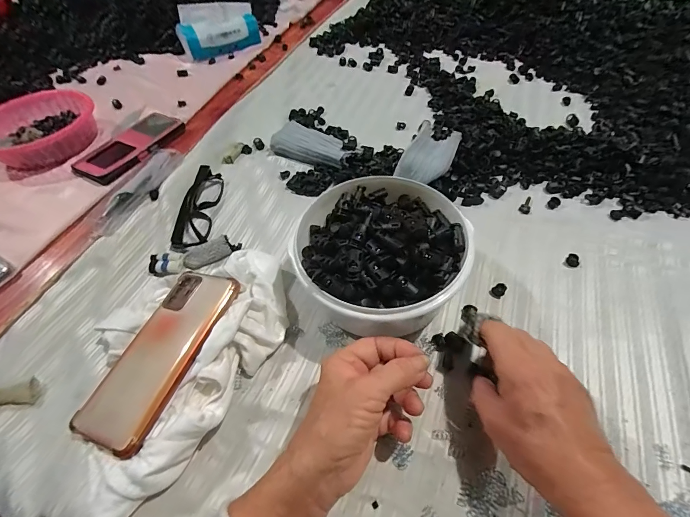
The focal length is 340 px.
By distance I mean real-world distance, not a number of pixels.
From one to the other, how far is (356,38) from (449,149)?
0.465m

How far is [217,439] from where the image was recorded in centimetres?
28.3

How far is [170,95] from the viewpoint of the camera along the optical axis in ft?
2.228

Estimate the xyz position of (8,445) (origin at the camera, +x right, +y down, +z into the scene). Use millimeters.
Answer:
(-288, 161, 294)

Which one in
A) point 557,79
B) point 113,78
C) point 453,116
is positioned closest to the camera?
point 453,116

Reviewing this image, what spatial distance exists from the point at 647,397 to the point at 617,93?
1.503 ft

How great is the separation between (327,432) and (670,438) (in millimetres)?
273

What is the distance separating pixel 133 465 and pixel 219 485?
0.063 meters

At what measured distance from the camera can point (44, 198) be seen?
1.653ft

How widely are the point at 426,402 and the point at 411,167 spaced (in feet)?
0.859

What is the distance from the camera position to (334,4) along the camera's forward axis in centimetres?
91.7

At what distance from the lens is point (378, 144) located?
50.3 centimetres

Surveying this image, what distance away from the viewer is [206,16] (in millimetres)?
725

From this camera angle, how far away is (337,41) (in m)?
0.732

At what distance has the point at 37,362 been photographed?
0.335 metres

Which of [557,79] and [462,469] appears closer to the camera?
[462,469]

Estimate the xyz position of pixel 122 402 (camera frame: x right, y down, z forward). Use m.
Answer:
(-0.180, 0.116, 0.277)

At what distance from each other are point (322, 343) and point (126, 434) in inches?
6.57

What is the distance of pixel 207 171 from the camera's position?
467 mm

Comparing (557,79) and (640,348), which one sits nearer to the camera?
(640,348)

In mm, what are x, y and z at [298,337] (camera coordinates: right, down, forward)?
(-45, 77, 335)

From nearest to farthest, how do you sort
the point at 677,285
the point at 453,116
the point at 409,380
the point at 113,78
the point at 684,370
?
the point at 409,380, the point at 684,370, the point at 677,285, the point at 453,116, the point at 113,78
